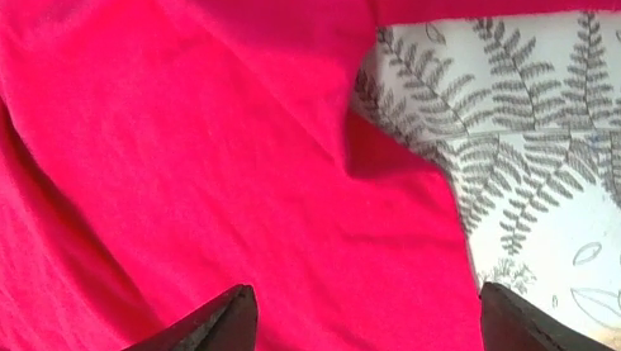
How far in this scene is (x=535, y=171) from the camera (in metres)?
0.194

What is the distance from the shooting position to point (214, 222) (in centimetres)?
28.3

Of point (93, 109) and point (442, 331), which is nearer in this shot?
point (442, 331)

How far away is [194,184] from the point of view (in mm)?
282

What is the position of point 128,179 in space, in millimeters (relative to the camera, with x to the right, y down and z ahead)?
(-96, 3, 307)

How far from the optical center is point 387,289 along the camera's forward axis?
0.241m

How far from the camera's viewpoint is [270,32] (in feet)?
0.692

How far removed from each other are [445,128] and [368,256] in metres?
0.068

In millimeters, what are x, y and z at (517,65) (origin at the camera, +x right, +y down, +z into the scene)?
(72, -38, 188)

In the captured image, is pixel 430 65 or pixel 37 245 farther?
pixel 37 245

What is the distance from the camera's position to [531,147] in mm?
193

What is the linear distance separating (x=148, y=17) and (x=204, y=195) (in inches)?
3.37

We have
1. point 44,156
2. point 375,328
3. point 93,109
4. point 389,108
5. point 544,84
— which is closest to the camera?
point 544,84

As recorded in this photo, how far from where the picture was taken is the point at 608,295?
0.192m

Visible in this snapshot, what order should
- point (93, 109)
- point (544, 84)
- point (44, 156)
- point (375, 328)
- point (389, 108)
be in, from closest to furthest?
point (544, 84), point (389, 108), point (375, 328), point (93, 109), point (44, 156)

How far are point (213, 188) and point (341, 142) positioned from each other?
0.098 meters

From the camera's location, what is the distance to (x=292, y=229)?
25.9 centimetres

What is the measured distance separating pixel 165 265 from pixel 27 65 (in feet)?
0.422

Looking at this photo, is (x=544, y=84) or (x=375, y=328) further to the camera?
(x=375, y=328)

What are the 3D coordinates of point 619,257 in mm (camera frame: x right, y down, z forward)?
(112, 30, 186)

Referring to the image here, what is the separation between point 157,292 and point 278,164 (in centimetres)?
12.6

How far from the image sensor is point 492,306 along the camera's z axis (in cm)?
12.8

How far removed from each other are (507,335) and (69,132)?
10.86 inches
